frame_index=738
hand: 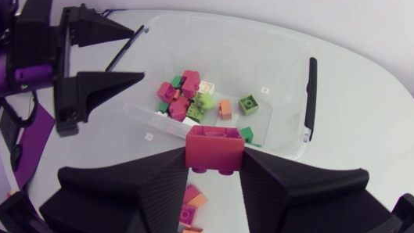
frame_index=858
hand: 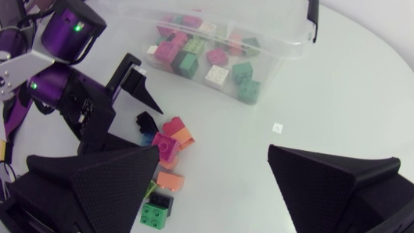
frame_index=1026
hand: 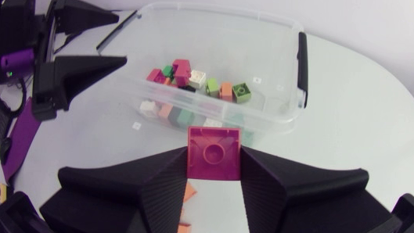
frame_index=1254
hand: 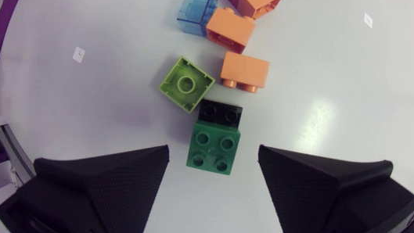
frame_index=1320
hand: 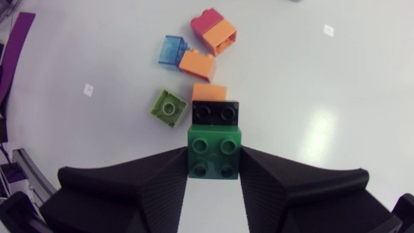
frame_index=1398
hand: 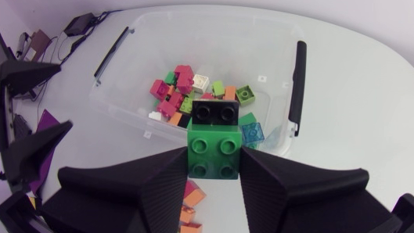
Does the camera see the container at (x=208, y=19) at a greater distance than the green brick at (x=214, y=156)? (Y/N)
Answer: Y
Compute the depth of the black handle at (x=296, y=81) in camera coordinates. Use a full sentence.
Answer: The black handle at (x=296, y=81) lies at roughly 16.0 centimeters from the camera.
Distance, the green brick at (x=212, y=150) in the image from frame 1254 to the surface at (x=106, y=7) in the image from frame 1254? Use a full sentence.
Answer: From the green brick at (x=212, y=150) in the image from frame 1254 to the surface at (x=106, y=7) in the image from frame 1254 it is 18.4 centimeters.
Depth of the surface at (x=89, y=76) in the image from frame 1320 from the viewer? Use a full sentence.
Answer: The distance between the lens and the surface at (x=89, y=76) in the image from frame 1320 is 21.4 centimeters.
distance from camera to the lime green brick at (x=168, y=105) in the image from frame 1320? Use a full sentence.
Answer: The range from the camera to the lime green brick at (x=168, y=105) in the image from frame 1320 is 18.5 centimeters.
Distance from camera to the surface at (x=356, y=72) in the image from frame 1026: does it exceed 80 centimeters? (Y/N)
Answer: N
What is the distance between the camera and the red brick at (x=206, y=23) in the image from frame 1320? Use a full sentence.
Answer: From where the picture was taken, the red brick at (x=206, y=23) in the image from frame 1320 is about 16.4 centimeters away.
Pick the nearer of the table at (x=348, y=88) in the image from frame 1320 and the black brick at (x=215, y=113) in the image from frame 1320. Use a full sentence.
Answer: Looking at the table at (x=348, y=88) in the image from frame 1320 and the black brick at (x=215, y=113) in the image from frame 1320, the camera sits closer to the black brick.
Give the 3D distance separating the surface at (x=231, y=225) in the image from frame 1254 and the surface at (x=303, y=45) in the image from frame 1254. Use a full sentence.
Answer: Between the surface at (x=231, y=225) in the image from frame 1254 and the surface at (x=303, y=45) in the image from frame 1254, the distance is 19.7 centimeters.
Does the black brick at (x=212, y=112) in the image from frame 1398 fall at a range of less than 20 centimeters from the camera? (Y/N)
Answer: Y
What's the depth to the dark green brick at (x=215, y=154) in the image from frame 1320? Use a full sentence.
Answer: From the look of it, the dark green brick at (x=215, y=154) in the image from frame 1320 is 9.5 centimeters from the camera.
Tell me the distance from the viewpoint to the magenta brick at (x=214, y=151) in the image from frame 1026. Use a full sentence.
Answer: The magenta brick at (x=214, y=151) in the image from frame 1026 sits 9.8 centimeters from the camera.
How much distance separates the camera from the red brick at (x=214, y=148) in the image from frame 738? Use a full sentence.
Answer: The z-distance from the camera to the red brick at (x=214, y=148) in the image from frame 738 is 9.3 centimeters.
